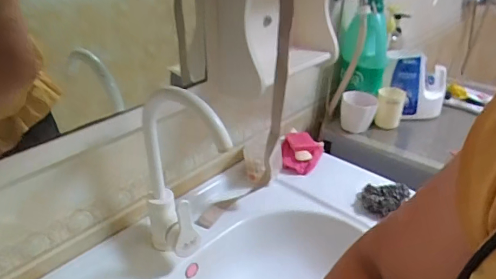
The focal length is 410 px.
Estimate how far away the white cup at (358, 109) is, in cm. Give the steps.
Opposite edges: (357, 90), (357, 133)
True span ≈ 11.0 cm
Apparent span = 133 - 90 = 43 px
Depth = focal length * true span / apparent span = 410 * 11.0 / 43 = 104.9 cm
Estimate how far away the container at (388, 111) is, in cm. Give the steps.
Opposite edges: (393, 87), (387, 129)
True span ≈ 11.3 cm
Apparent span = sqrt((393 - 387)^2 + (129 - 87)^2) = 42 px
Depth = focal length * true span / apparent span = 410 * 11.3 / 42 = 110.3 cm
